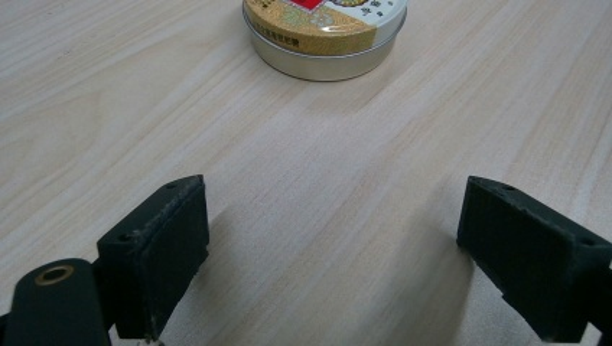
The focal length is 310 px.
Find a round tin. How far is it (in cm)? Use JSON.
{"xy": [324, 39], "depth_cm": 11.5}
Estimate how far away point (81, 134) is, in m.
0.122
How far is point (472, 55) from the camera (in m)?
0.143
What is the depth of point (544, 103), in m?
0.130
